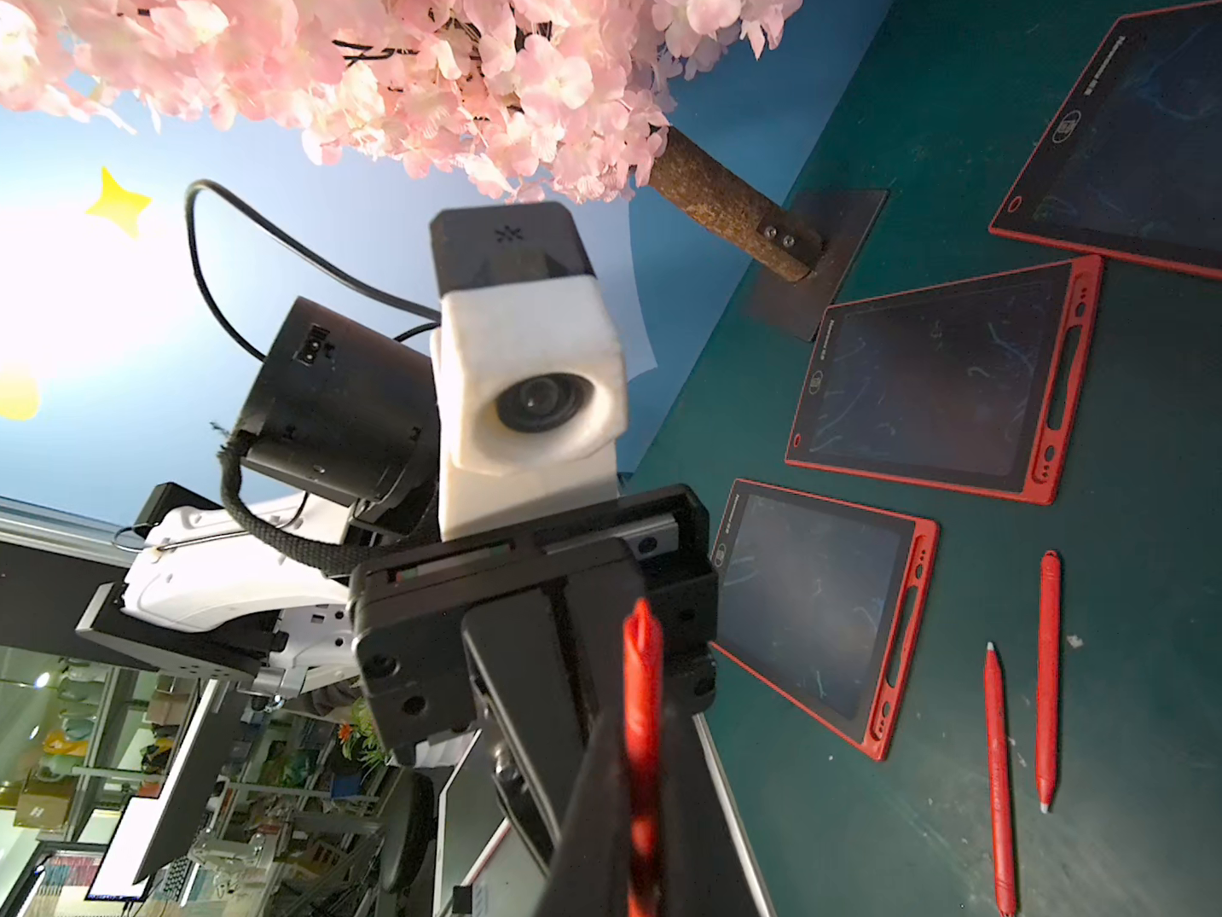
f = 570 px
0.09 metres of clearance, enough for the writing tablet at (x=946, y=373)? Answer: No.
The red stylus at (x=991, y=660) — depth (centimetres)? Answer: Looks like 31.7 centimetres.
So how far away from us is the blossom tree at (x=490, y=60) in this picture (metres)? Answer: Looks like 0.380 metres.
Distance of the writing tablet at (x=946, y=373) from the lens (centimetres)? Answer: 40.4 centimetres or so.
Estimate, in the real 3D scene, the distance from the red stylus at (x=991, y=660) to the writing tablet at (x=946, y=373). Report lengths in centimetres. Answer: I get 17.9 centimetres.
